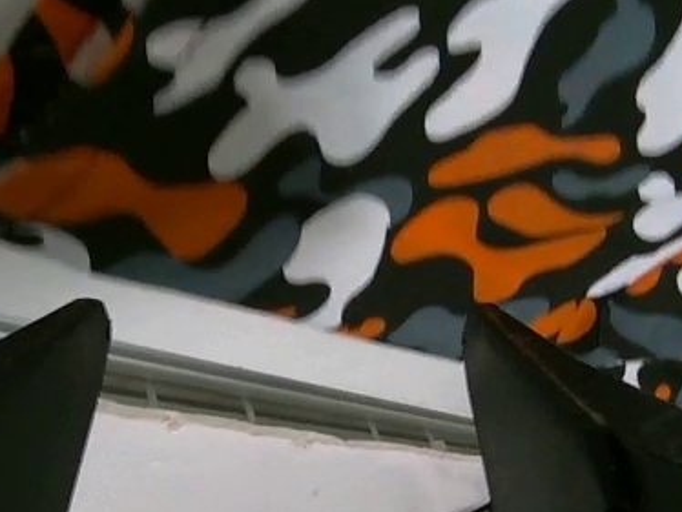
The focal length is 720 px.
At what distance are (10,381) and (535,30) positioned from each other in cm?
11.7

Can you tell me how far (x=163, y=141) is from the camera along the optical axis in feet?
0.460

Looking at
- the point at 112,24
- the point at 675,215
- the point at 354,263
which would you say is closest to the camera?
the point at 112,24

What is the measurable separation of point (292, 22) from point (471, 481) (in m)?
0.414

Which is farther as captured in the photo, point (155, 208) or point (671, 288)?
point (671, 288)

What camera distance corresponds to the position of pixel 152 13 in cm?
12.1

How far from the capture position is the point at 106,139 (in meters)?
0.137

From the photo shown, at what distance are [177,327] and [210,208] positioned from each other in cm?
7.6

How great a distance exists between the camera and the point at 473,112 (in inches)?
6.38

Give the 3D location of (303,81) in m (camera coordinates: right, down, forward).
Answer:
(-0.007, -0.033, 0.135)

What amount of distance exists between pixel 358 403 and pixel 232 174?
197mm

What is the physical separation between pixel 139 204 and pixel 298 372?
0.139 meters

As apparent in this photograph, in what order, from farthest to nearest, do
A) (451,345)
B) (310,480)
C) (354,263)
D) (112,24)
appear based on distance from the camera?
1. (310,480)
2. (451,345)
3. (354,263)
4. (112,24)

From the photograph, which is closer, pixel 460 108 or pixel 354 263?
pixel 460 108

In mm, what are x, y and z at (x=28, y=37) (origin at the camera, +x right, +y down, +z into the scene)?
(-56, -39, 125)

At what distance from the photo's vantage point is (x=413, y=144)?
0.165 m

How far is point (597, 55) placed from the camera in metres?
0.156

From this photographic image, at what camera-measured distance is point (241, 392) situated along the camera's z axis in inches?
10.85

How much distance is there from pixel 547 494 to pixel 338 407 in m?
0.231

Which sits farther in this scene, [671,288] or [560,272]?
[671,288]

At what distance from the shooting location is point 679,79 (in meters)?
0.168

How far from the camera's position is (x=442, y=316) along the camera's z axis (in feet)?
0.767

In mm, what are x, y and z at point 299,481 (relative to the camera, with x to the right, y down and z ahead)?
(-21, 114, 363)
